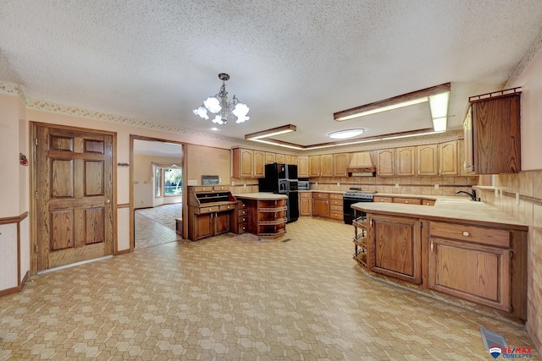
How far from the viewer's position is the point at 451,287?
6.74ft

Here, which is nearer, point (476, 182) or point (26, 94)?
point (26, 94)

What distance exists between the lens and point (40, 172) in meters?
2.88

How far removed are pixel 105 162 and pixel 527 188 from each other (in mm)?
5291

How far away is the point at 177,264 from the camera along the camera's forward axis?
3121mm

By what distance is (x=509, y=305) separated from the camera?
178cm

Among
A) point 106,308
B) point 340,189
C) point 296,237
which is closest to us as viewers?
point 106,308

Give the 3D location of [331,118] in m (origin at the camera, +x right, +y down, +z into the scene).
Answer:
(1.11, -1.13, 3.73)

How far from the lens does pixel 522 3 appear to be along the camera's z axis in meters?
1.26

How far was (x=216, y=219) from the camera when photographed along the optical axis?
4582mm

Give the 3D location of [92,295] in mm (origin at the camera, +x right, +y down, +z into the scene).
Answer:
(-2011, 1300, 2293)

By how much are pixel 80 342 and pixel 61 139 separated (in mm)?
2885

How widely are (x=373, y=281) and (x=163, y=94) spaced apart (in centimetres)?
358

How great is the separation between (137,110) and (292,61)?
2.68 m

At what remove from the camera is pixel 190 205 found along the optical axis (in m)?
4.38

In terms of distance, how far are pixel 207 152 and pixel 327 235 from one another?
3.39m

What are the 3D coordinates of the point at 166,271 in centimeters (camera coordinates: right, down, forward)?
(-148, 129, 287)

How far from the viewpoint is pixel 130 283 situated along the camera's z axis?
8.36 feet

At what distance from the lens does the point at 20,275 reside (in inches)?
96.7

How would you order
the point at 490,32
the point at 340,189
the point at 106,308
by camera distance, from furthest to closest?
the point at 340,189, the point at 106,308, the point at 490,32

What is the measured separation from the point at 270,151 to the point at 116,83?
4233 mm

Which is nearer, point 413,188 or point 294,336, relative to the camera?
point 294,336

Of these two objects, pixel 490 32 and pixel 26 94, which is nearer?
pixel 490 32
